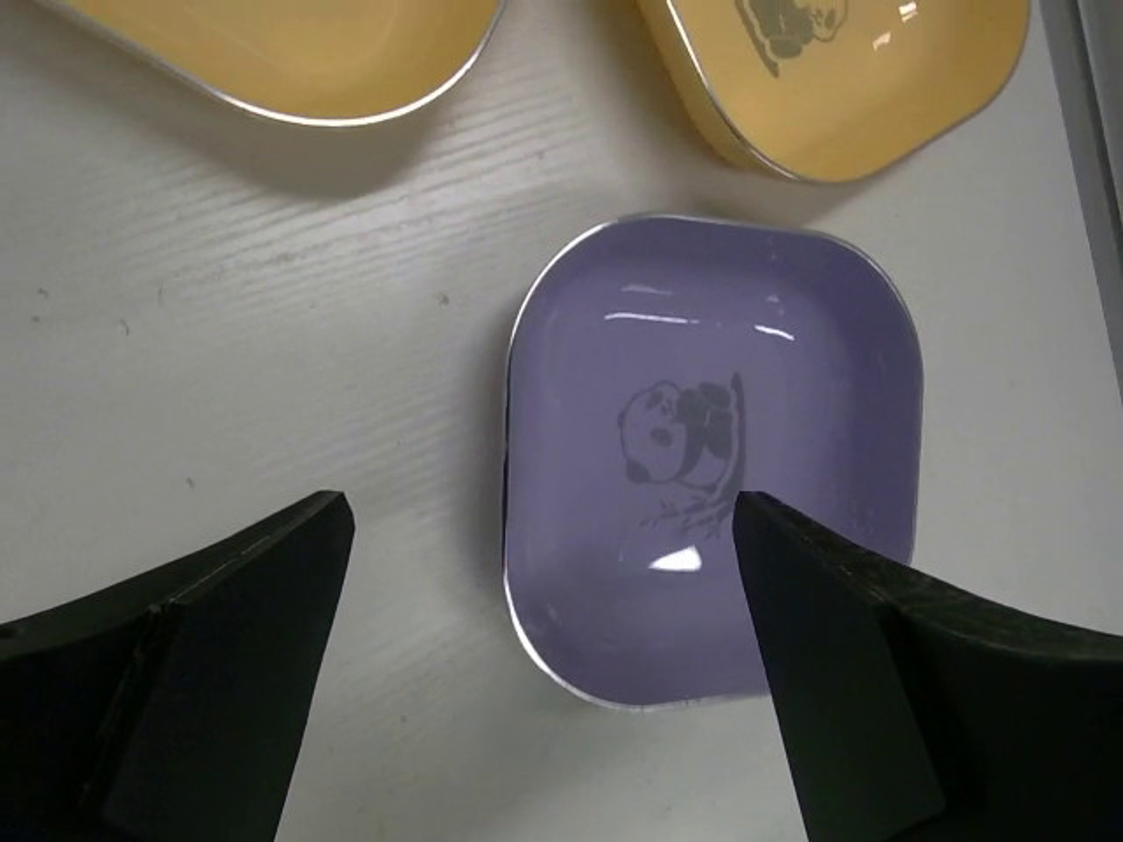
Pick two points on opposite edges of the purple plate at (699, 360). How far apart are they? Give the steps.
True size ≈ 14.3 cm
Opposite edges: (699, 698), (723, 223)
Size in the image = √((723 − 699)² + (698 − 223)²) = 476 px
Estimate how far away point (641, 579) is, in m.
0.23
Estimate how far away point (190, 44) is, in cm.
16.7
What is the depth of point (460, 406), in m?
0.21
